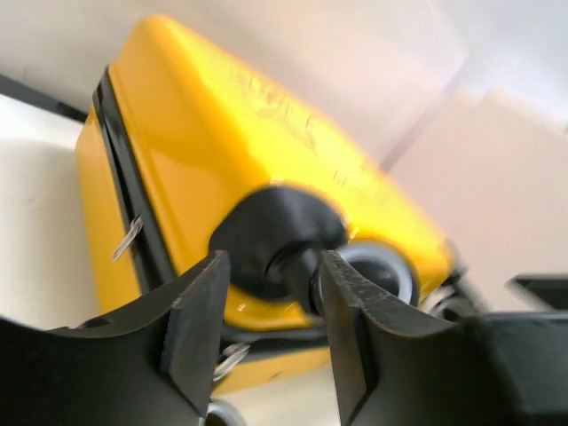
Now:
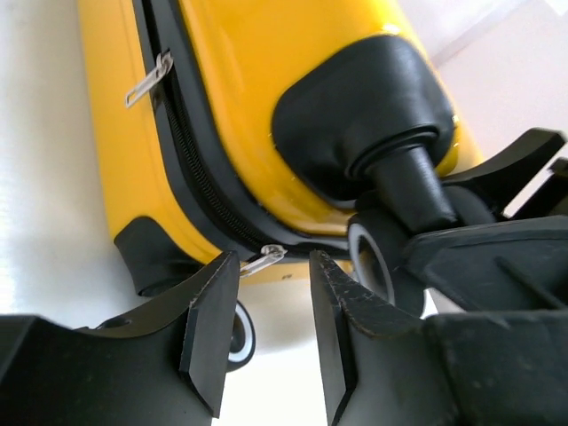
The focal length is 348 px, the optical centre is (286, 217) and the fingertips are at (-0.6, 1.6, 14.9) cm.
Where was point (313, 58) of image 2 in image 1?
[228, 206]
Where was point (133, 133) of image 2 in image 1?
[120, 278]
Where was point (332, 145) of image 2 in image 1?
[249, 261]
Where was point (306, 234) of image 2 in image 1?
[261, 332]
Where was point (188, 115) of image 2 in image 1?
[154, 259]
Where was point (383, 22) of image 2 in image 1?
[272, 175]
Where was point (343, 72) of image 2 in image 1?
[246, 213]
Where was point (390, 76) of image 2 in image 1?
[277, 210]
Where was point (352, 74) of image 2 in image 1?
[252, 213]
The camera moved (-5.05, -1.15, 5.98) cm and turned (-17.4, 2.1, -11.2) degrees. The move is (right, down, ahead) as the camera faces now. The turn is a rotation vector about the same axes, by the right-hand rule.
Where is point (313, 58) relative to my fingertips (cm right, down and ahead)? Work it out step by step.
Match in image 1: (228, 206)
Lens distortion: small
With the camera's turn undone = (228, 206) rotated by (17.4, -2.1, 11.2) degrees = (225, 82)
Parallax in x = 225 − 313 = -88 px
Pixels from centre = 225 − 286 = -61 px
Depth = (focal length × move right − pixels from centre × move ahead) ÷ parallax = (348 × (-5.05) − (-61) × 5.98) ÷ (-88) = (-1757.4 − (-364.78)) ÷ (-88) = -1392.62 ÷ (-88) = 15.8 cm
Right of the camera = (x − centre x) × depth ÷ focal length = (313 − 286) × 15.8 ÷ 348 = 1.2 cm
Down from the camera = (y − centre y) × depth ÷ focal length = (58 − 217) × 15.8 ÷ 348 = -7.2 cm
From the fingertips = (right, down, depth) − fingertips = (1.2, -7.2, 15.8) − (-0.6, 1.6, 14.9) = (1.8, -8.8, 0.9) cm
Between the fingers? no
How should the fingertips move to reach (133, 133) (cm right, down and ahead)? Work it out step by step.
Match in image 1: (120, 278)
Lens distortion: small
With the camera's turn undone = (120, 278) rotated by (17.4, -2.1, 11.2) degrees = (104, 137)
Parallax in x = 104 − 133 = -29 px
Pixels from centre = 104 − 286 = -182 px
Depth = (focal length × move right − pixels from centre × move ahead) ÷ parallax = (348 × (-5.05) − (-182) × 5.98) ÷ (-29) = (-1757.4 − (-1088.36)) ÷ (-29) = -669.04 ÷ (-29) = 23.1 cm
Right of the camera = (x − centre x) × depth ÷ focal length = (133 − 286) × 23.1 ÷ 348 = -10.2 cm
Down from the camera = (y − centre y) × depth ÷ focal length = (133 − 217) × 23.1 ÷ 348 = -5.6 cm
From the fingertips = (right, down, depth) − fingertips = (-10.2, -5.6, 23.1) − (-0.6, 1.6, 14.9) = (-9.6, -7.2, 8.2) cm
Between the fingers? no
